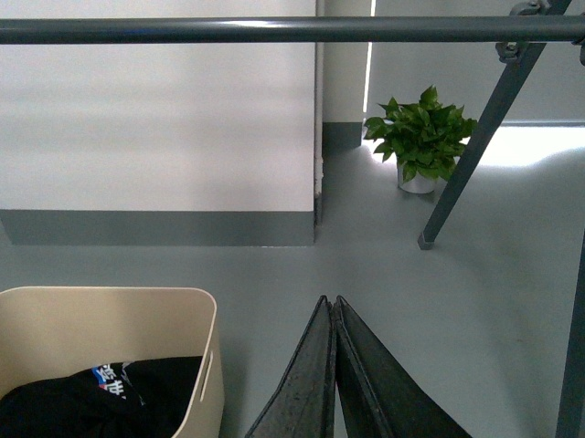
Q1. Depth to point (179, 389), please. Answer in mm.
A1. Roughly 568 millimetres

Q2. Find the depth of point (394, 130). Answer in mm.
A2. Roughly 1289 millimetres

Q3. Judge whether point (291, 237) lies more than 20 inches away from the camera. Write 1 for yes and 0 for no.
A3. 1

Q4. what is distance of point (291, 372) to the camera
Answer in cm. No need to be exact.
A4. Roughly 7 centimetres

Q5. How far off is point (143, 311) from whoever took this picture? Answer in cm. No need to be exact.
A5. Roughly 58 centimetres

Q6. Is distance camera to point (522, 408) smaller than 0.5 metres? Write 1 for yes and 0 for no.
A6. 0

